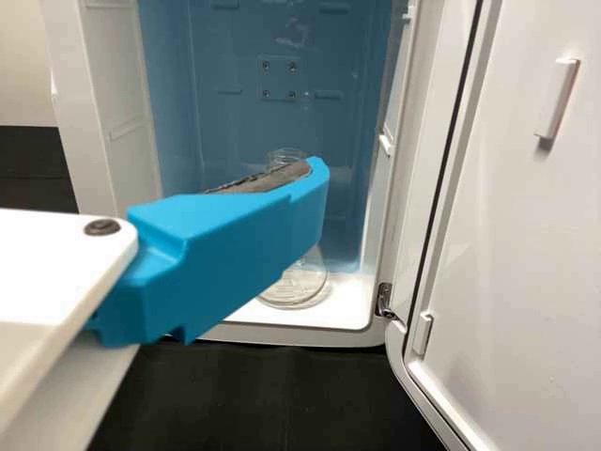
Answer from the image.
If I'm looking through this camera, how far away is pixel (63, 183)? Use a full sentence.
Pixel (63, 183) sits 68.4 cm from the camera.
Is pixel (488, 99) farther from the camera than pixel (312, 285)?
no
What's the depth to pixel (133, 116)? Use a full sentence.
The camera depth at pixel (133, 116) is 36.8 cm.
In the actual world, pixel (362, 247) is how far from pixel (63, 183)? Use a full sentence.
Measured point to point, pixel (362, 247) and pixel (63, 183) are 53.4 cm apart.
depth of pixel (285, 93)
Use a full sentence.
Pixel (285, 93) appears at a camera distance of 44.6 cm.
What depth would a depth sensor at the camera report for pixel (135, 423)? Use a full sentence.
Seen from the camera, pixel (135, 423) lies at a depth of 31.0 cm.
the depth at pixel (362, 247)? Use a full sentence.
From the lens, pixel (362, 247) is about 41.8 cm away.
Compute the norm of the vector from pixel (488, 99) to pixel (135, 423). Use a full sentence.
Pixel (488, 99) and pixel (135, 423) are 32.3 cm apart.
